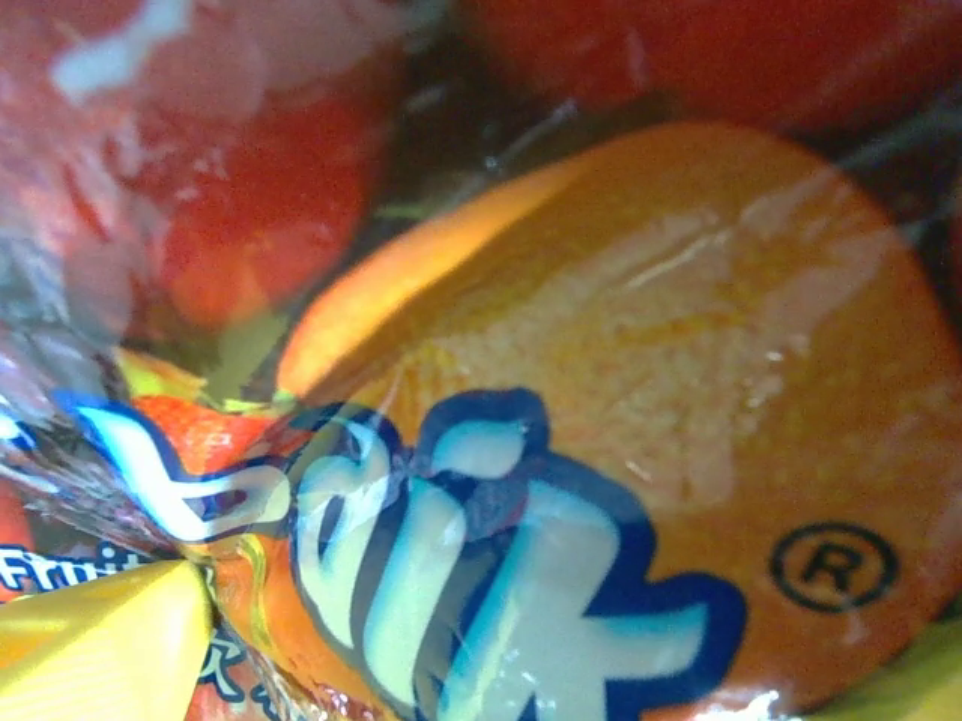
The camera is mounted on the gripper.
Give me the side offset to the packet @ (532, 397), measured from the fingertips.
I'd say 0.4 centimeters to the right.
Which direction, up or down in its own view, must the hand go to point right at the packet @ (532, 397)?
In the picture, up.
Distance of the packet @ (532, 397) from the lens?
Estimated at 5.7 centimeters.
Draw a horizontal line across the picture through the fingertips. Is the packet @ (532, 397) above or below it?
In the picture, the packet @ (532, 397) is above the fingertips.
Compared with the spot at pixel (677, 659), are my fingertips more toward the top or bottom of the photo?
The fingertips are closer to the top edge than the spot at pixel (677, 659).
